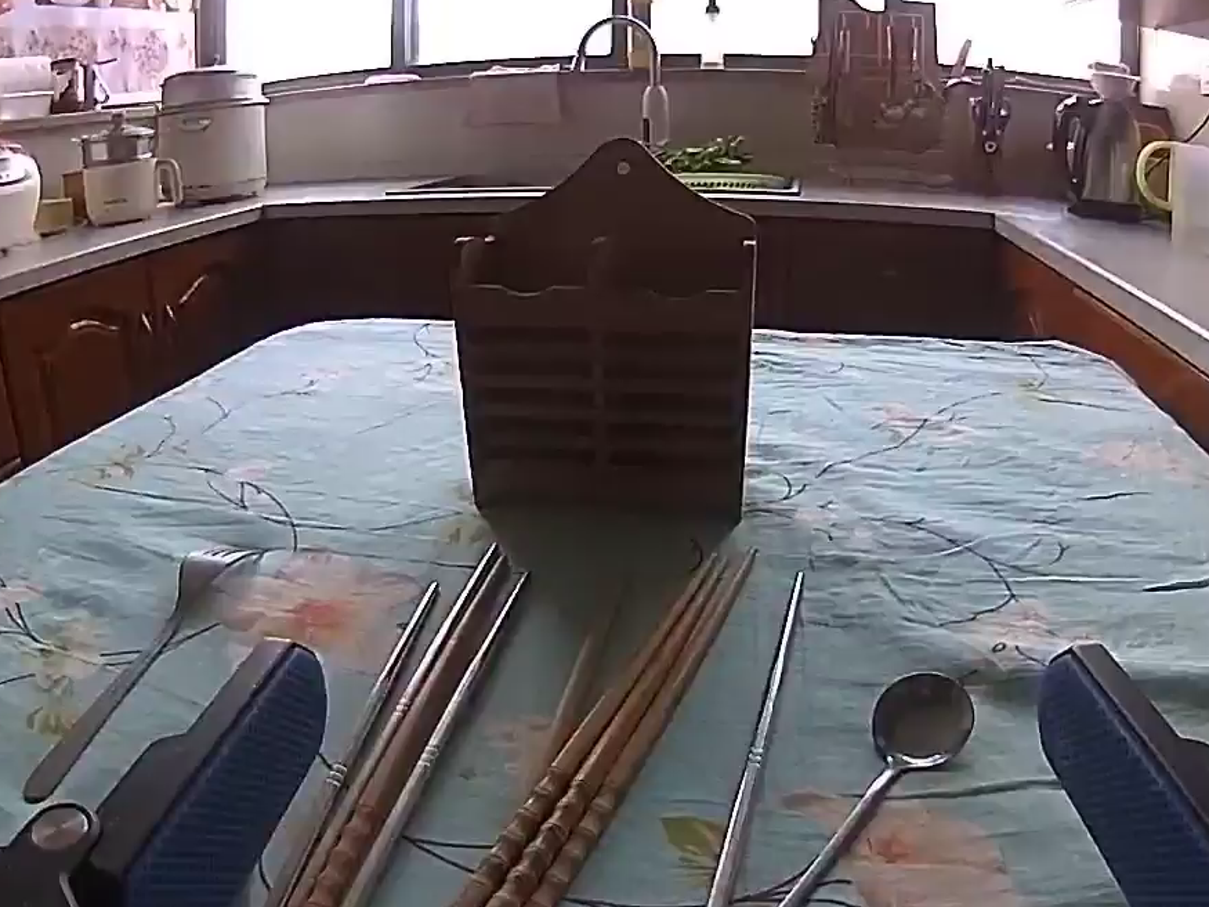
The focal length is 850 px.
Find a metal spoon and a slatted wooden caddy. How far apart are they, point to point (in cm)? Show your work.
Metal spoon: at (919, 726), depth ≈ 24.9 cm
Slatted wooden caddy: at (604, 307), depth ≈ 37.3 cm
Gap across the image ≈ 18.0 cm
Depth gap = 37.3 - 24.9 = 12.4 cm
Total distance = sqrt(gap across the image^2 + depth gap^2) = sqrt(18.0^2 + 12.4^2) = 21.9 cm
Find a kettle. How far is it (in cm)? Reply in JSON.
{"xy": [1095, 133], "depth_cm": 128.3}
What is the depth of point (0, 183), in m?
0.962
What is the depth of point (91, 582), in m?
0.312
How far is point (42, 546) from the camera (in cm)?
33.6
